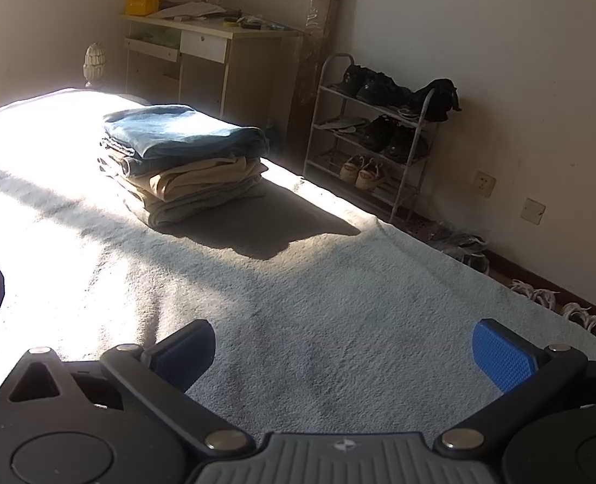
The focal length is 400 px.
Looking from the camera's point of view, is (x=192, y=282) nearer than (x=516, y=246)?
Yes

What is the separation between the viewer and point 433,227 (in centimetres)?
153.1

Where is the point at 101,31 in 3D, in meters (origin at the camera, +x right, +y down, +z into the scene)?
(-0.952, -0.959, 1.537)

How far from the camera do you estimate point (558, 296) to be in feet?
4.523

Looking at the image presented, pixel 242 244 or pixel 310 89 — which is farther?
pixel 310 89

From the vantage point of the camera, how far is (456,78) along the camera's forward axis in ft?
4.230

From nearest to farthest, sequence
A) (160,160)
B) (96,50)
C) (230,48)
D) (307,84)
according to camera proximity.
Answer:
(160,160) → (96,50) → (230,48) → (307,84)

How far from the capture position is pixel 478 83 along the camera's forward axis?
4.102ft

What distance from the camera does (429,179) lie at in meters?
1.508

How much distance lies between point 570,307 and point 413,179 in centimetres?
78.2

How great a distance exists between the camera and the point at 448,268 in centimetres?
67.2

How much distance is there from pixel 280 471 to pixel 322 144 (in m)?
1.654

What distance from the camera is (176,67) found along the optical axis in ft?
5.051

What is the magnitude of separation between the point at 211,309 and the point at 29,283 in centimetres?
26.6

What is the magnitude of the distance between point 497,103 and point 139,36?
156.6cm

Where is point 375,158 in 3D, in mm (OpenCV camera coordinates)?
(295, -321, 1505)

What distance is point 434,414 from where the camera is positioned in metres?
0.411

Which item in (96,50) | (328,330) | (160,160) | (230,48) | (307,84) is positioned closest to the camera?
(328,330)

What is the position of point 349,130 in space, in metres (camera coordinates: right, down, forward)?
(0.196, -0.435, 1.517)

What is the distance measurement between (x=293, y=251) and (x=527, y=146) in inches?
42.63

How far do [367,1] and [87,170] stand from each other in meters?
1.227

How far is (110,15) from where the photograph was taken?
5.009 ft

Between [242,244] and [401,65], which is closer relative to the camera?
[242,244]
